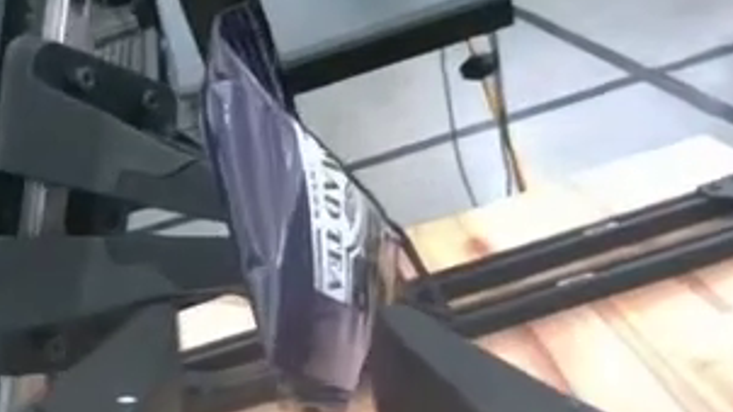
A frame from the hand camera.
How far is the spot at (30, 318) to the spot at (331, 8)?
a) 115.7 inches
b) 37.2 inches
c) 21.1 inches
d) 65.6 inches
b) 37.2 inches
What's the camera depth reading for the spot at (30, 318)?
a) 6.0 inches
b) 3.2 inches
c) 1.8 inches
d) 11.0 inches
a) 6.0 inches
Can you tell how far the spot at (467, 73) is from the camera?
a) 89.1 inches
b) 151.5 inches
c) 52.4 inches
c) 52.4 inches
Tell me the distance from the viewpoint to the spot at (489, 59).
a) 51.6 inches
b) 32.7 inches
a) 51.6 inches
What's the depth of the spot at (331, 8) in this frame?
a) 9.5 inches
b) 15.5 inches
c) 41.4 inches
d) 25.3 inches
c) 41.4 inches
